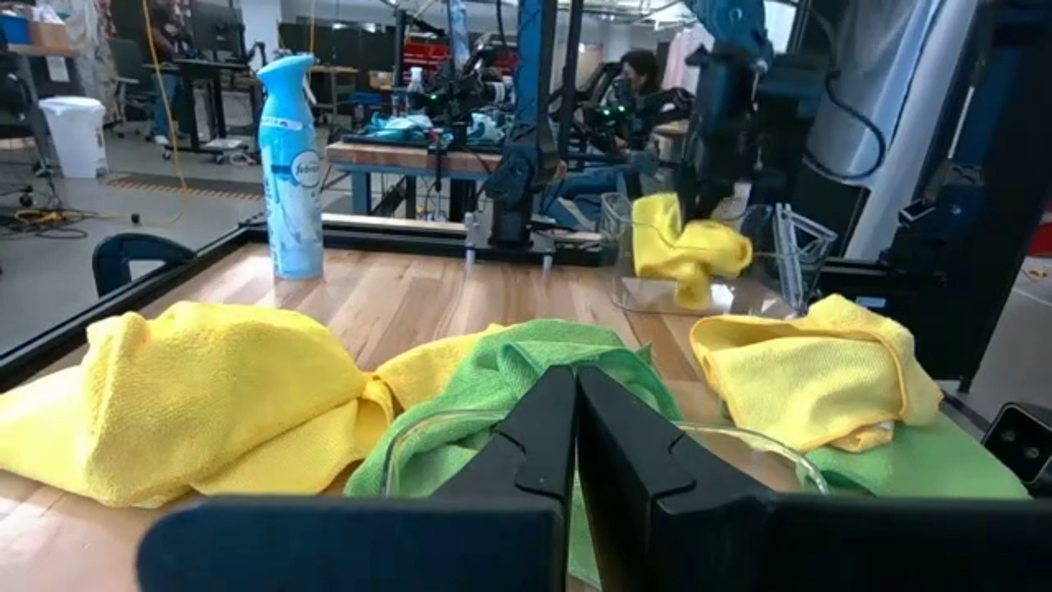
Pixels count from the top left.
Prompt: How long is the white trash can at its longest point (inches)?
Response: 21.9

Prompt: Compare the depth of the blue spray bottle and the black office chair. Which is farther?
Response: black office chair

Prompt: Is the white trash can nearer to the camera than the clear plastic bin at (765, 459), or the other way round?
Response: clear plastic bin

